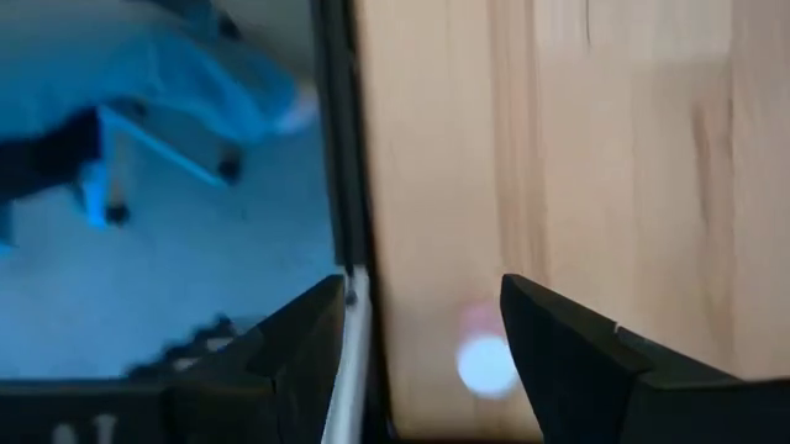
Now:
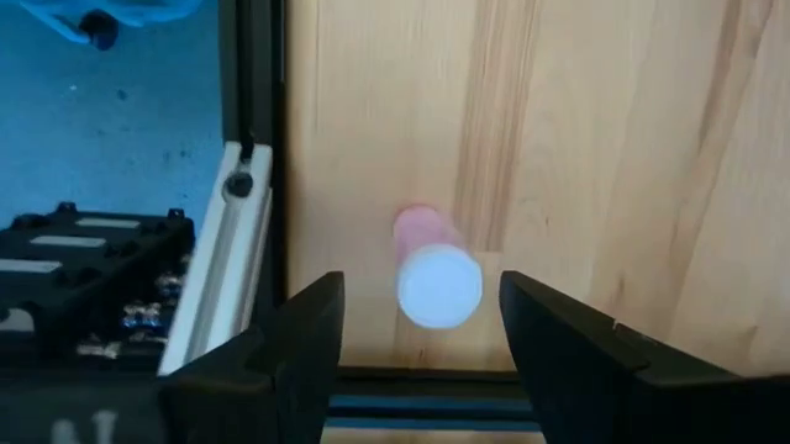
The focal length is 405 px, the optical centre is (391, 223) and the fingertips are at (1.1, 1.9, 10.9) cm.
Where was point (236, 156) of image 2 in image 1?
[346, 279]
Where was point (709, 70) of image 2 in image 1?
[694, 169]
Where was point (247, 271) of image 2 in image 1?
[358, 375]
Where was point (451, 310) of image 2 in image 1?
[498, 381]
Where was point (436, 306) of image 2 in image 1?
[490, 375]
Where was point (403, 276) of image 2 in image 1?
[461, 359]
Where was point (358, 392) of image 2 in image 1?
out of view
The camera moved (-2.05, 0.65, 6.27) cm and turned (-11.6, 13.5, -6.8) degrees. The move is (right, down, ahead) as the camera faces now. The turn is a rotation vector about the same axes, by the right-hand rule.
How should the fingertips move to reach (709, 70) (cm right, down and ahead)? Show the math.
In image 1: (694, 169)
Lens distortion: small
Without the rotation = (694, 169) rotated by (11.6, -13.5, 6.8) degrees = (581, 123)
Shift in x = 581 − 709 = -128 px
Pixels from centre = 581 − 391 = 190 px
Depth = (focal length × move right − pixels from centre × move ahead) / shift = (405 × (-2.05) − 190 × 6.27) / (-128) = (-830.25 − 1191.3) / (-128) = -2021.55 / (-128) = 15.8 cm
Right of the camera ≈ 12.6 cm
Down from the camera ≈ -6.0 cm
From the fingertips = (right, down, depth) − fingertips = (12.6, -6.0, 15.8) − (1.1, 1.9, 10.9) = (11.5, -7.9, 4.9) cm
Between the fingers? no
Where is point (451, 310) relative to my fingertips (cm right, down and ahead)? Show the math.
In image 1: (498, 381)
Lens distortion: small
Without the rotation = (498, 381) rotated by (11.6, -13.5, 6.8) degrees = (384, 294)
Shift in x = 384 − 451 = -67 px
Pixels from centre = 384 − 391 = -7 px
Depth = (focal length × move right − pixels from centre × move ahead) / shift = (405 × (-2.05) − (-7) × 6.27) / (-67) = (-830.25 − (-43.89)) / (-67) = -786.36 / (-67) = 11.7 cm
Right of the camera = (x − centre x) × depth / focal length = (451 − 391) × 11.7 / 405 = 1.7 cm
Down from the camera = (y − centre y) × depth / focal length = (310 − 223) × 11.7 / 405 = 2.5 cm
From the fingertips = (right, down, depth) − fingertips = (1.7, 2.5, 11.7) − (1.1, 1.9, 10.9) = (0.6, 0.6, 0.8) cm
Between the fingers? yes
